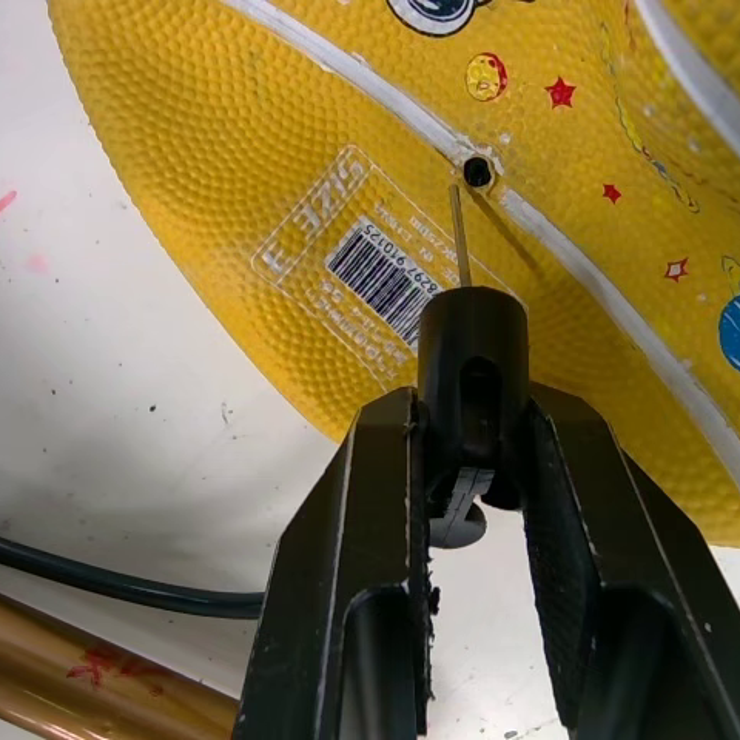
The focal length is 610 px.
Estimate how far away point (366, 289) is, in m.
0.123
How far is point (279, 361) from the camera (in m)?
0.124
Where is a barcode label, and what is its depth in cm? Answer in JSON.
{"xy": [383, 276], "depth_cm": 12.2}
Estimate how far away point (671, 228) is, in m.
0.097
